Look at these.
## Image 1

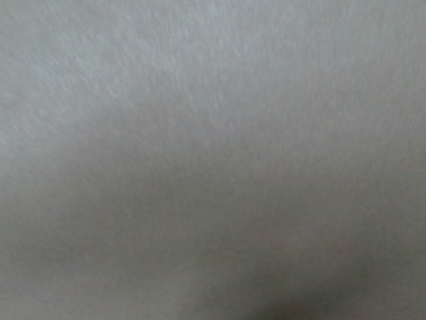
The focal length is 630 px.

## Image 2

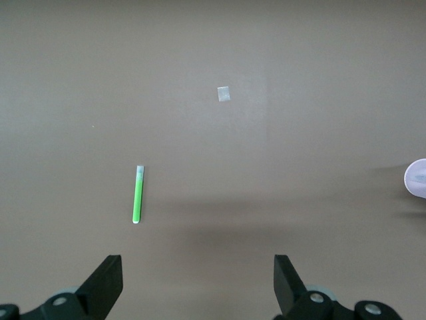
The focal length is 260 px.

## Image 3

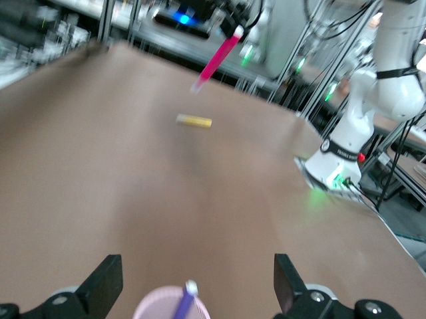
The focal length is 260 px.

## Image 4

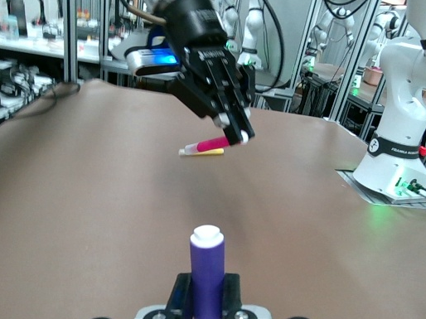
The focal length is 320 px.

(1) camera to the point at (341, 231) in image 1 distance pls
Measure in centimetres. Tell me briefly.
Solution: 16.5 cm or so.
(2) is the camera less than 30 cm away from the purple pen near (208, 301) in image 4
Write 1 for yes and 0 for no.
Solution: 1
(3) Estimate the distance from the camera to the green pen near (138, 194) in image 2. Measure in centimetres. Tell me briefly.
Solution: Roughly 58.3 cm from the viewpoint.
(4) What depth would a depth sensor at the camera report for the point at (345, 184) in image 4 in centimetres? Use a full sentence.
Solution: The camera is 87.8 cm from the point at (345, 184) in image 4.
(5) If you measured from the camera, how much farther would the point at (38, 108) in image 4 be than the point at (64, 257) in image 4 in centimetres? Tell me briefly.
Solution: My estimate is 53.9 cm.
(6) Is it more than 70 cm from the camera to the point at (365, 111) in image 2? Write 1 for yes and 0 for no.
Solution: 0
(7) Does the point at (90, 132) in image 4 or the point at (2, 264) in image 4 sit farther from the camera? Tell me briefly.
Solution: Probably the point at (90, 132) in image 4.
